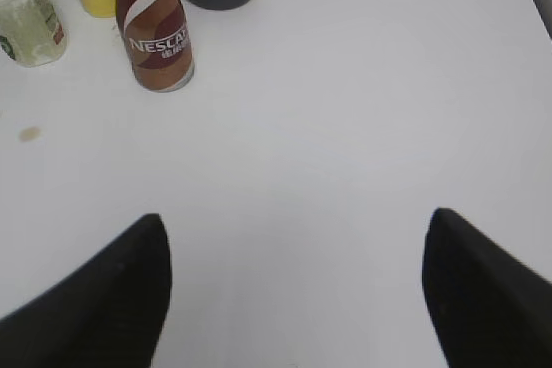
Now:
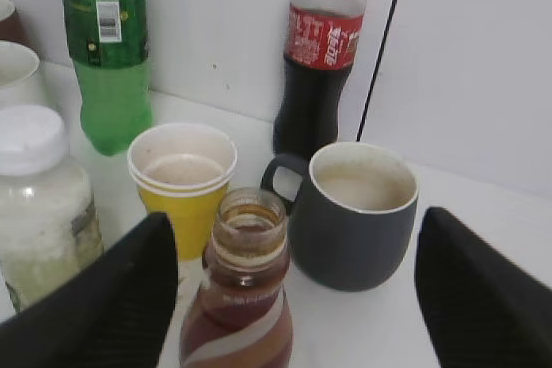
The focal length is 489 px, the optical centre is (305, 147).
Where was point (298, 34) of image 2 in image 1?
out of view
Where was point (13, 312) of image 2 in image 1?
[12, 64]
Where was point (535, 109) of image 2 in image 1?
out of view
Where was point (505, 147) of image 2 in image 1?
out of view
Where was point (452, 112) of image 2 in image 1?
out of view
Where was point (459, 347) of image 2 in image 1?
on the gripper
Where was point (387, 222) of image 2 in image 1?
out of view
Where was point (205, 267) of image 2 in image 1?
out of view
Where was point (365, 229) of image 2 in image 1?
out of view
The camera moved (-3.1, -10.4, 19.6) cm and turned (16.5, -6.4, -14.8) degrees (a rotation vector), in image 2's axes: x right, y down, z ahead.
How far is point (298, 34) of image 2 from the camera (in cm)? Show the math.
Match in image 1: out of view, so can't triangulate
Depth by eye: about 38.2 cm
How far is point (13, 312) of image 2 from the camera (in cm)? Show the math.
Match in image 1: (12, 64)
Lens distortion: small
Without the rotation = (12, 64) rotated by (-16.5, 6.4, 14.8) degrees = (98, 145)
Shift in y = 145 - 312 = -167 px
Pixels from centre = 145 - 147 = -2 px
Depth = (focal length * move down - pixels from centre * move ahead) / shift = (489 * (-10.4) - (-2) * 19.6) / (-167) = (-5085.6 - (-39.2)) / (-167) = -5046.4 / (-167) = 30.2 cm
